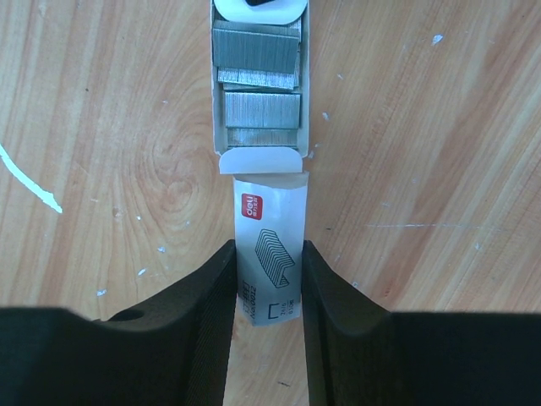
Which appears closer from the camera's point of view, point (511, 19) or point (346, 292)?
point (346, 292)

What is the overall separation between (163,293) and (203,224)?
60 millimetres

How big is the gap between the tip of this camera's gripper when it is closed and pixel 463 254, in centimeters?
8.6

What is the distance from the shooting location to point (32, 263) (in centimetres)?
15.5

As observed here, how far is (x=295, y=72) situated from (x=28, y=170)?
10.7cm

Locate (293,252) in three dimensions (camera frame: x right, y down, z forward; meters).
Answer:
(0.008, 0.018, 0.130)

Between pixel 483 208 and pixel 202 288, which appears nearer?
pixel 202 288

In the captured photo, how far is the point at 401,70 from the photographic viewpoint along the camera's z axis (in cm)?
13.0

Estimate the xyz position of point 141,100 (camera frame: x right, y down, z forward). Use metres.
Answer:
(-0.046, -0.037, 0.133)

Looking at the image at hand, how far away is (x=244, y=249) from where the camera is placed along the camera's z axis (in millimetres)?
132

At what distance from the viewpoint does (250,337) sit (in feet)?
0.56

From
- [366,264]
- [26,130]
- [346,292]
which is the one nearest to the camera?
[346,292]

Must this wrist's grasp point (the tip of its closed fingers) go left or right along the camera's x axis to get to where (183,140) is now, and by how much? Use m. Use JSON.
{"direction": "left", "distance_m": 0.032}

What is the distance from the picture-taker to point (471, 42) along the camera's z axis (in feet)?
0.42

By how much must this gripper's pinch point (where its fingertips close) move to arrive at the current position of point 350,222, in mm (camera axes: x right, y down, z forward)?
(34, -11, 2)

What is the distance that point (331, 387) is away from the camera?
0.198ft

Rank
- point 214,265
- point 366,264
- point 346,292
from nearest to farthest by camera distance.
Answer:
point 346,292
point 214,265
point 366,264

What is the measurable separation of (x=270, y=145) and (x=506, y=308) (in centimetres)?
13.9

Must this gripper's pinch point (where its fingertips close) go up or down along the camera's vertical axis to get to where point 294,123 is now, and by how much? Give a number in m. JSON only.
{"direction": "up", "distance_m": 0.046}

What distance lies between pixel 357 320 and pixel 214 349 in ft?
0.13

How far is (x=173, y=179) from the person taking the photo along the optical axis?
143 mm

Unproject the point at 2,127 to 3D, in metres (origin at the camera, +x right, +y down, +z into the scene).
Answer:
(-0.097, -0.028, 0.135)

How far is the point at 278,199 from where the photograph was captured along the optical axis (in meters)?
0.12

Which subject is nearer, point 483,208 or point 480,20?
point 480,20

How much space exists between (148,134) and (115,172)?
0.067ft

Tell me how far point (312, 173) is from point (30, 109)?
0.347ft

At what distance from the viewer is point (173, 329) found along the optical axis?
0.06 meters
